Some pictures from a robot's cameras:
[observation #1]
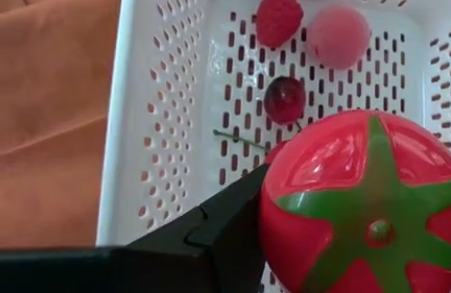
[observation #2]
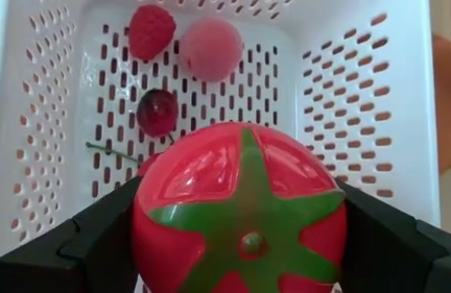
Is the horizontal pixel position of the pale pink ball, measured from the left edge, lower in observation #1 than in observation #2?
no

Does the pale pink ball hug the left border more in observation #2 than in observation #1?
yes

